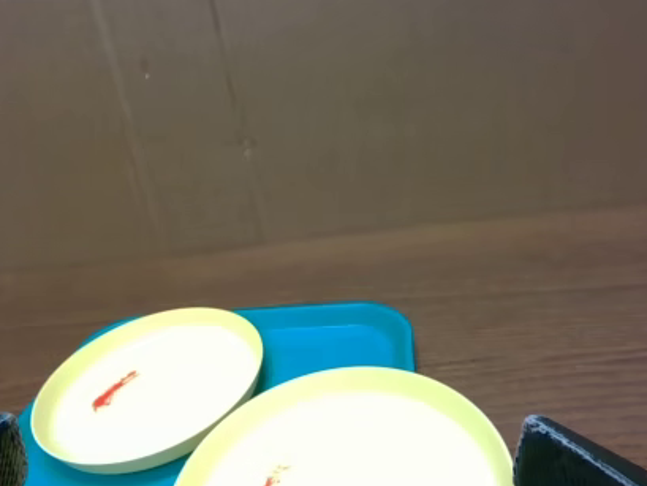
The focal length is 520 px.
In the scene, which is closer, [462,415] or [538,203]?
[462,415]

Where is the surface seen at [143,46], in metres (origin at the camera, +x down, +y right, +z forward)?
(-0.223, -0.206, 0.568)

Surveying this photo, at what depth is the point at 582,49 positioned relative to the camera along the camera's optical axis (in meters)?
0.530

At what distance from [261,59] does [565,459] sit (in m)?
0.543

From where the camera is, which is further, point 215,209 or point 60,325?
point 215,209

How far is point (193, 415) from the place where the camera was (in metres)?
0.363

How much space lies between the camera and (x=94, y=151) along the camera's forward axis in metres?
0.624

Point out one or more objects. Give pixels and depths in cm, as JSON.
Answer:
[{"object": "cardboard wall", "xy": [272, 98], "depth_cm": 57.8}]

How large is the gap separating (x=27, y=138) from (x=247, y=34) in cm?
32.1

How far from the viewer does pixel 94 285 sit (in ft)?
2.033

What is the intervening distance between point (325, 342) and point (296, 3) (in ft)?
1.146

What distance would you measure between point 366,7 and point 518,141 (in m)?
0.213

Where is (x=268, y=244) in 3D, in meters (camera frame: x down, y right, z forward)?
(0.002, -0.071, 0.644)

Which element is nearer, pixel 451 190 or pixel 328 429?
pixel 328 429

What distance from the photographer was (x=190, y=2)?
21.46 inches

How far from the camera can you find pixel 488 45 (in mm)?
536

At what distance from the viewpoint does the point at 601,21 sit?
519 millimetres

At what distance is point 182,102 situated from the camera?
0.588 m
